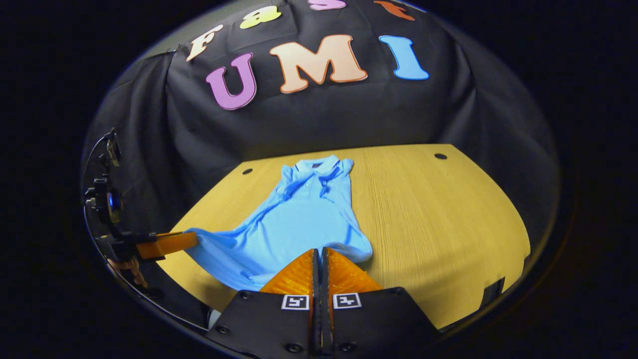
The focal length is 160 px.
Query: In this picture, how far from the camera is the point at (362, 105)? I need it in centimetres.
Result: 54.7
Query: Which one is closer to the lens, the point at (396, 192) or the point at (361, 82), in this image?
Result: point at (396, 192)
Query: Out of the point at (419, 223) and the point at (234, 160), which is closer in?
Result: point at (419, 223)
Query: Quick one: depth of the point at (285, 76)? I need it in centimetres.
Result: 49.5
